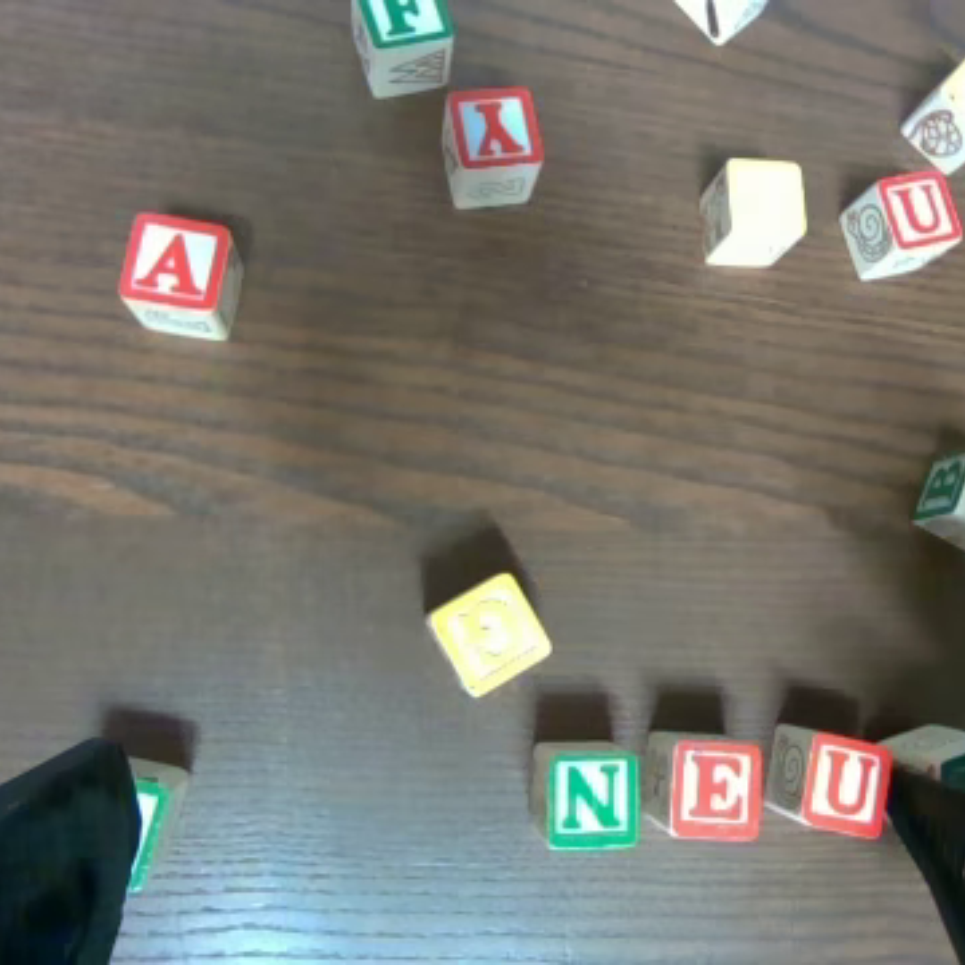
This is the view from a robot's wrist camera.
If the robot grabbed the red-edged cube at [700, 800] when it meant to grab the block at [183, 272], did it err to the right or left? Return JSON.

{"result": "right"}

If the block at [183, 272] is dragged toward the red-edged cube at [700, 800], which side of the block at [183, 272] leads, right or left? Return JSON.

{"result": "right"}

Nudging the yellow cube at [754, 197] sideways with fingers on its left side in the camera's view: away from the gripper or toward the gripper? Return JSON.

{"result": "away from the gripper"}

